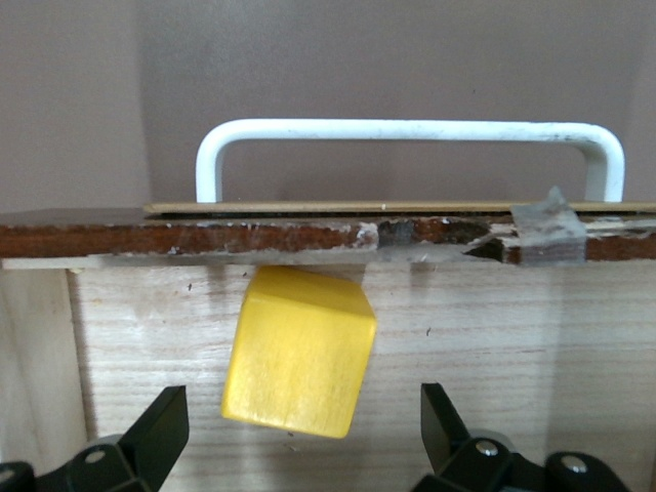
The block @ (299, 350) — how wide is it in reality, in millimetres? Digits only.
49
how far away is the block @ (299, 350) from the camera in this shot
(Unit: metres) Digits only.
0.141
